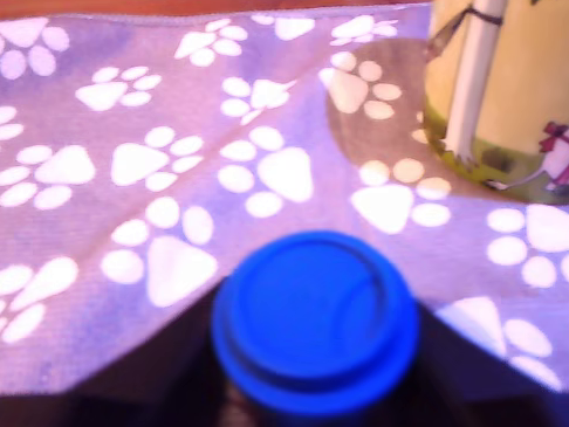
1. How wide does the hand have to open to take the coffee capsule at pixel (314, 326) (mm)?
34 millimetres
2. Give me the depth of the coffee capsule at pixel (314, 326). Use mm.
90 millimetres
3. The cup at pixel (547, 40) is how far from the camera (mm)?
125 millimetres
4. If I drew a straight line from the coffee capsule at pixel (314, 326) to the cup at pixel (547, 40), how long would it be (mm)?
89 millimetres
